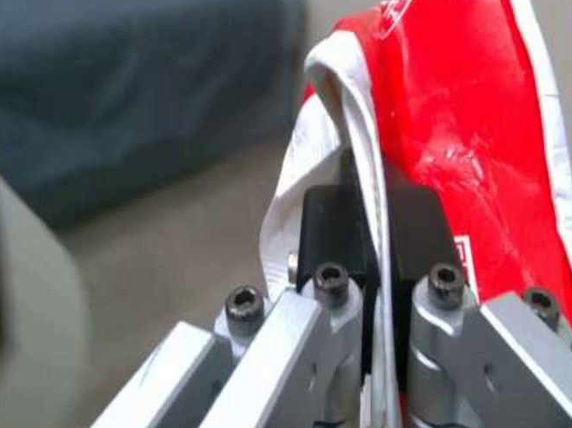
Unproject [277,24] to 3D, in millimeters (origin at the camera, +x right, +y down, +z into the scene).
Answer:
(-17, -305, 902)

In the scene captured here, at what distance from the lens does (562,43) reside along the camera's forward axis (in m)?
0.53

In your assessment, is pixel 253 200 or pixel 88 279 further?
pixel 253 200

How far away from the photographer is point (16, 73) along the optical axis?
631mm

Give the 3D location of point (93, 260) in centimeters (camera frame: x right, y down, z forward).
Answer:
(-34.0, 6.0, 79.8)

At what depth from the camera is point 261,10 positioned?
86.2 centimetres

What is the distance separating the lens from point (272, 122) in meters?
1.05

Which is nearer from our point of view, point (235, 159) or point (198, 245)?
point (198, 245)

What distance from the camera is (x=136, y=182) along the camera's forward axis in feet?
2.80

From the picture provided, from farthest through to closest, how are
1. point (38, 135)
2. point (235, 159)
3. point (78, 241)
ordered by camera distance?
point (235, 159) > point (78, 241) > point (38, 135)

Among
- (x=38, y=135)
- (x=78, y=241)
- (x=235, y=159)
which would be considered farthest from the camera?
(x=235, y=159)

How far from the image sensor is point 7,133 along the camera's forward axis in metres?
0.65

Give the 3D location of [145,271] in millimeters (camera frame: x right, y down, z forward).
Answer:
(-245, 75, 786)

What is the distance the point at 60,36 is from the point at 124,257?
30.2 cm

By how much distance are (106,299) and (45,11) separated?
1.153ft

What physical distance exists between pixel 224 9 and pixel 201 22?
0.05 meters

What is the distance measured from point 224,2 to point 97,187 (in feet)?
1.13

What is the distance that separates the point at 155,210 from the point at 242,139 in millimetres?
233

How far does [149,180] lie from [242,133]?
220 millimetres

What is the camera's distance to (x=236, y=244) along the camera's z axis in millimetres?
837

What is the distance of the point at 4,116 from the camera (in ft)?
2.10

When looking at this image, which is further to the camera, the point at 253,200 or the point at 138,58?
the point at 253,200

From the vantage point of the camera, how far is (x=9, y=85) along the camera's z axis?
63.1 centimetres
